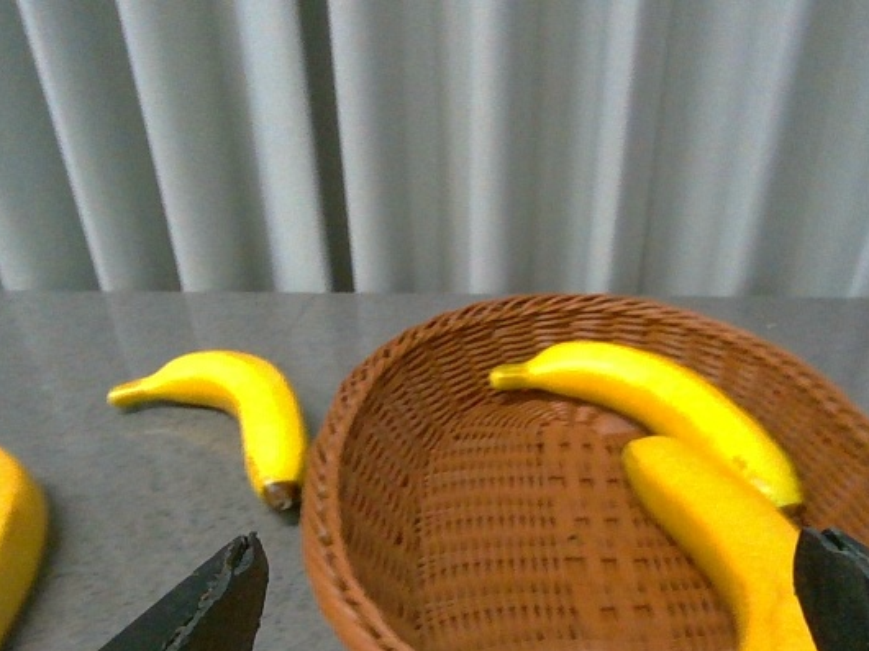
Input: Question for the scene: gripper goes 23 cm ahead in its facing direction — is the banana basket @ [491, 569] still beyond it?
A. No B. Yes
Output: A
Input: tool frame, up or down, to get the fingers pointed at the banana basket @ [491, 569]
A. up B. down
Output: B
